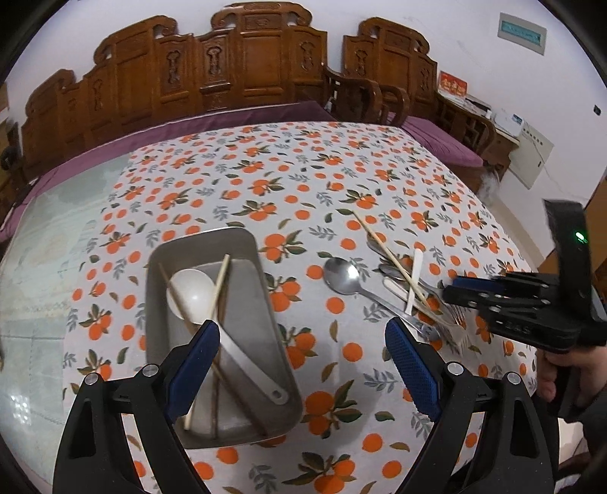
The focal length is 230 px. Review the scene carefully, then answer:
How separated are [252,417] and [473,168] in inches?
52.89

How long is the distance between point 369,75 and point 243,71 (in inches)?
28.33

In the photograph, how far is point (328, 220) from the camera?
344 millimetres

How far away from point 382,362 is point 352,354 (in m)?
0.035

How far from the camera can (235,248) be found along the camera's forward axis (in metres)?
0.262

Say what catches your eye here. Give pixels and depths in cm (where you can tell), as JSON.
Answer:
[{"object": "grey rectangular metal tray", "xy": [262, 289]}, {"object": "white round-bowled ladle spoon", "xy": [190, 293], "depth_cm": 22.7}, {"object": "desk", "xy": [49, 243]}]

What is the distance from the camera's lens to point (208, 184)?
383mm

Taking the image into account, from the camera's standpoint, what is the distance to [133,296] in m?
0.239

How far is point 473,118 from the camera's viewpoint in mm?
900

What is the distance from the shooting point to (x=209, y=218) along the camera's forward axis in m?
0.329

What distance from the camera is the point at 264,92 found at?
97.9 cm

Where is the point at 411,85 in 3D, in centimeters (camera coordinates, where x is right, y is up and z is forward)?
(69.5, 111.6, 107.5)

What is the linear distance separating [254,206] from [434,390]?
13.24 inches

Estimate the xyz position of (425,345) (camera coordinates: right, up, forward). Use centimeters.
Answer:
(5.3, -3.8, 8.7)

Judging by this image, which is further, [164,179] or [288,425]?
[164,179]

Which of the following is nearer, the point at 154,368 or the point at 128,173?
the point at 154,368

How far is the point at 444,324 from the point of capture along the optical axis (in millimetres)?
233

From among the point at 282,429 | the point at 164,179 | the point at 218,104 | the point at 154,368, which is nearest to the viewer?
the point at 154,368
